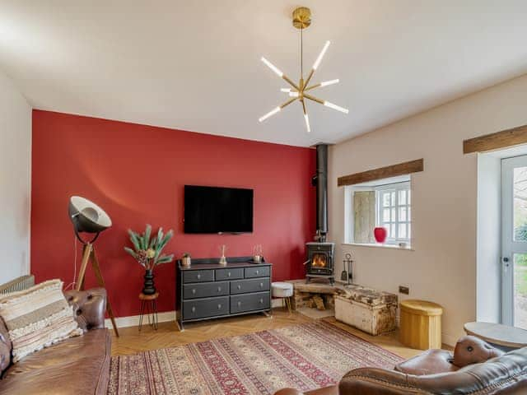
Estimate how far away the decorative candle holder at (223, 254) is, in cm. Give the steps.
Edges: (223, 244), (223, 266)
Actual size ≈ 31.9 cm
Size in pixels = 266 − 244 = 22 px
Focal length ≈ 310 px
Distance = focal length × actual size / size in pixels = 310 × 31.9 / 22 = 449.5 cm
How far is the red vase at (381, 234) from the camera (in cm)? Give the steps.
Edges: (380, 226), (380, 243)
Actual size ≈ 26.1 cm
Size in pixels = 243 − 226 = 17 px
Distance = focal length × actual size / size in pixels = 310 × 26.1 / 17 = 475.9 cm
